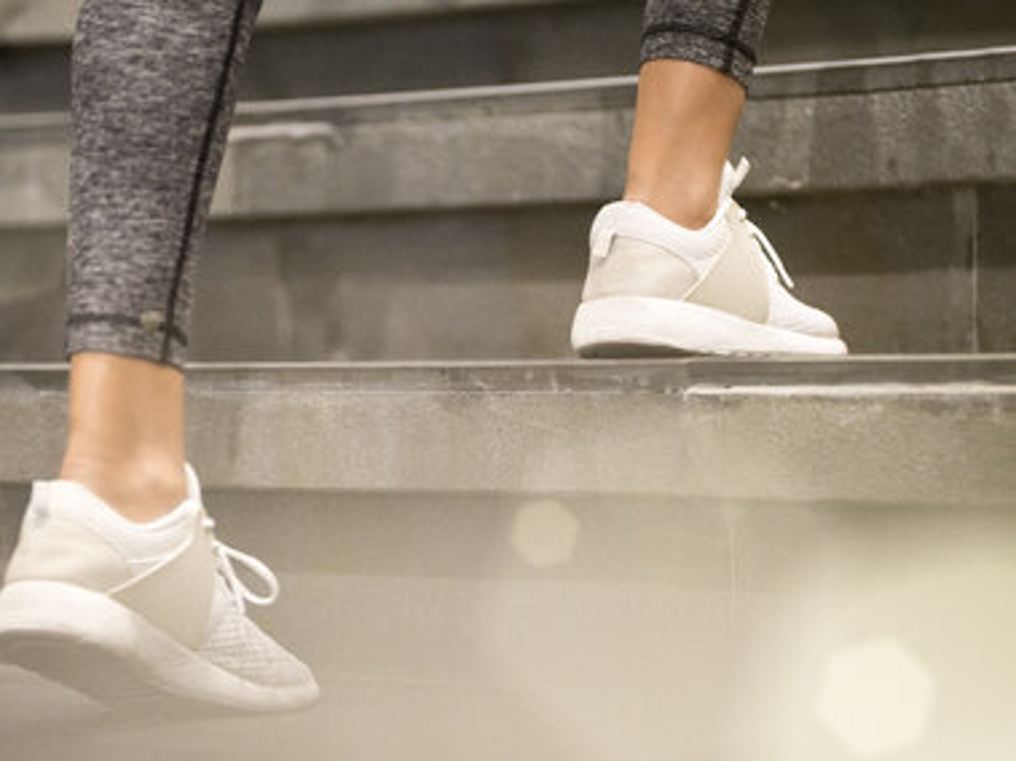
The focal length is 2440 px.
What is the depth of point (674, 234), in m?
2.002
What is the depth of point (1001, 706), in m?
1.781
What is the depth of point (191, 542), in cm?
182.7
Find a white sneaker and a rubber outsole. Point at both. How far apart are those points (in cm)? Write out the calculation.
White sneaker: at (140, 606), depth: about 180.5 cm
Rubber outsole: at (116, 652), depth: about 178.0 cm
Difference across the image: about 3.5 cm
Depth difference = 180.5 - 178.0 = 2.5 cm
Distance = sqrt(difference across the image^2 + depth difference^2) = sqrt(3.5^2 + 2.5^2) = 4.3 cm
